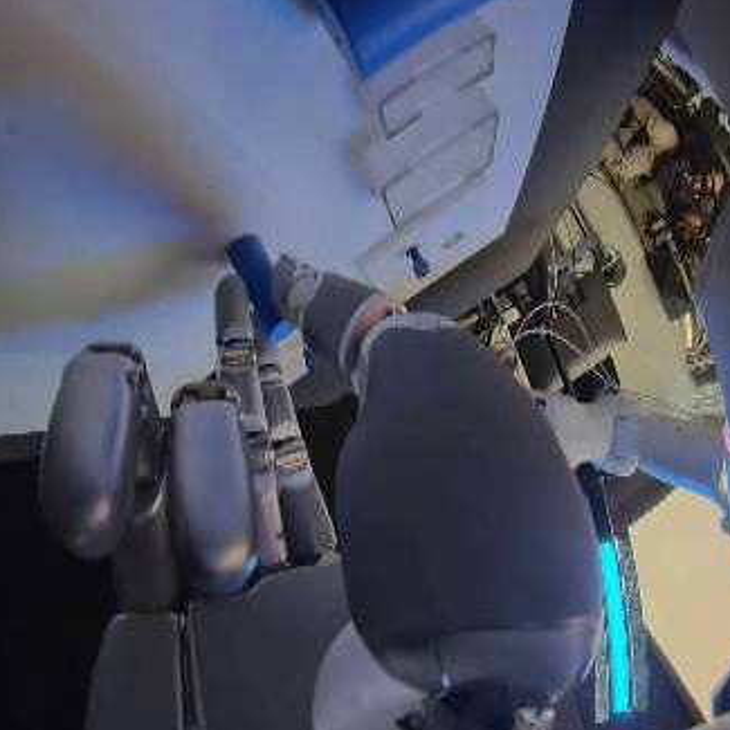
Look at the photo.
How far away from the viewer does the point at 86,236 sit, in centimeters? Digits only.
7.6

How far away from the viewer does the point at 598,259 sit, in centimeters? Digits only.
139.2

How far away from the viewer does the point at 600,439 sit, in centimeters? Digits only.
43.6

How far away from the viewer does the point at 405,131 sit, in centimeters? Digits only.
11.5

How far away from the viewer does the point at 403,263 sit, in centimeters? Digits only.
25.6

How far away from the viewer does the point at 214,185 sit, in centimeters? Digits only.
10.0

